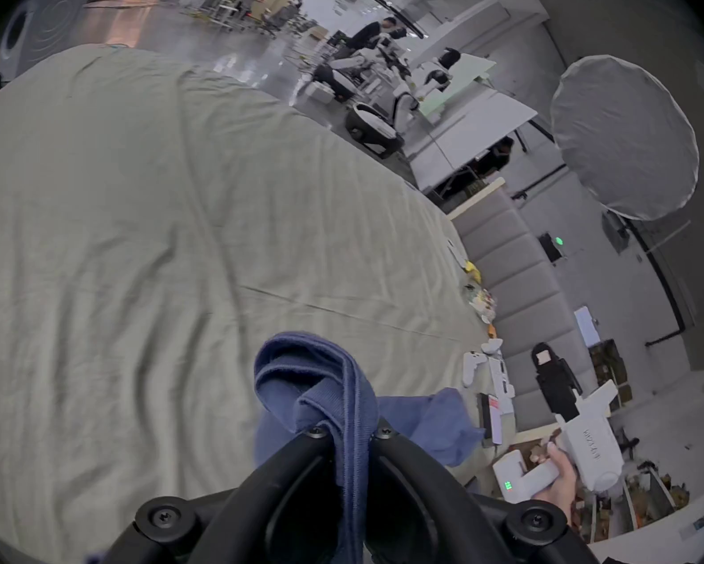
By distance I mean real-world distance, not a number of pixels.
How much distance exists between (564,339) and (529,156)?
7.691 m

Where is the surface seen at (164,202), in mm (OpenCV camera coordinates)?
(-272, -123, 294)

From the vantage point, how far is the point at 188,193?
1.080 ft

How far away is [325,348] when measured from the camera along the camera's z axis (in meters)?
0.114

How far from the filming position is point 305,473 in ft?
0.205

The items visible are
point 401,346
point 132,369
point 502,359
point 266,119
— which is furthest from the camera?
point 502,359

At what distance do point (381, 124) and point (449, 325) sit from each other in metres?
2.626

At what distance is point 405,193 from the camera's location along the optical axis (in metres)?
1.021

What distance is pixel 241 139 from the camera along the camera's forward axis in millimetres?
483

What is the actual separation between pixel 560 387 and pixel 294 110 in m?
1.044

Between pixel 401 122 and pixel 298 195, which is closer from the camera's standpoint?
pixel 298 195

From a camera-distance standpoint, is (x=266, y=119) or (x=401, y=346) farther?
(x=266, y=119)

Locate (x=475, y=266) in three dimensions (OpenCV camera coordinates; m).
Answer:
(0.597, -0.084, 1.135)

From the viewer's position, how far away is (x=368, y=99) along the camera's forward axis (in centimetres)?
332.8

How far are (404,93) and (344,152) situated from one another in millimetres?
2234

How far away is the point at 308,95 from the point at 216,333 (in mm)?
3358

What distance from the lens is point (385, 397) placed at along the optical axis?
39.3 cm

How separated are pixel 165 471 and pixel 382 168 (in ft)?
3.712

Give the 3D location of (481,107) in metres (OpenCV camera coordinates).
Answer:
(1.704, -2.385, 2.603)

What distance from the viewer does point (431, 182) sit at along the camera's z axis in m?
2.861

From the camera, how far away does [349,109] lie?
8.527ft

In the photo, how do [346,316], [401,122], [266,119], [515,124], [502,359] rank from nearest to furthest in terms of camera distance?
[346,316], [266,119], [502,359], [515,124], [401,122]

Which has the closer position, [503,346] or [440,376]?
[440,376]
